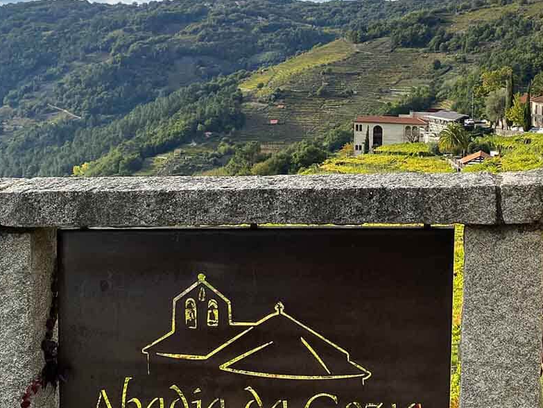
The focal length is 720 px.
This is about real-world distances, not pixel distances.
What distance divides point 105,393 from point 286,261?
0.99m

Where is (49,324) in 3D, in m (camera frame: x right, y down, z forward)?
(-0.94, 0.51, 3.32)

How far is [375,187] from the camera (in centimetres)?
277

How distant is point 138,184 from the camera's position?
10.1ft

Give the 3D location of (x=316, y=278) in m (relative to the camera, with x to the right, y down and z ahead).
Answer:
(0.19, 0.31, 3.06)

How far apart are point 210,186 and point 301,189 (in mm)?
392

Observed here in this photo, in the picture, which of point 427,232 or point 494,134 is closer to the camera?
point 427,232

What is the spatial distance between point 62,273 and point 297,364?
42.9 inches

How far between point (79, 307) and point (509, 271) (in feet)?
6.00

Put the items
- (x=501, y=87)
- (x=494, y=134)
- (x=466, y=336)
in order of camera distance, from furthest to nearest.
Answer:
(x=501, y=87) > (x=494, y=134) > (x=466, y=336)

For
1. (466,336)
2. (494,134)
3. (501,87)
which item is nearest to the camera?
(466,336)

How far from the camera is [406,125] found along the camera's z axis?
6283 centimetres

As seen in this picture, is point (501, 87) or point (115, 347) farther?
point (501, 87)

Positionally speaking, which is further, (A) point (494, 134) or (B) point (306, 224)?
(A) point (494, 134)

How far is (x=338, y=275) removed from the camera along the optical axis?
3037 mm

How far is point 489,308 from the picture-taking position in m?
2.81

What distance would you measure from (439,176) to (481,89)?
68584 mm

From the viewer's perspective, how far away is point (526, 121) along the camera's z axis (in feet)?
179

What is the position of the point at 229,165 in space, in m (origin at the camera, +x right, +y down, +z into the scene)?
(-4.55, -4.34, 80.75)

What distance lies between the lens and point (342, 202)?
2815 mm

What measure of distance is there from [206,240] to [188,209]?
0.22 m

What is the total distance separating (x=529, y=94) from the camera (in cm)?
5817

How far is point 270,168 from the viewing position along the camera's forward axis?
197 ft
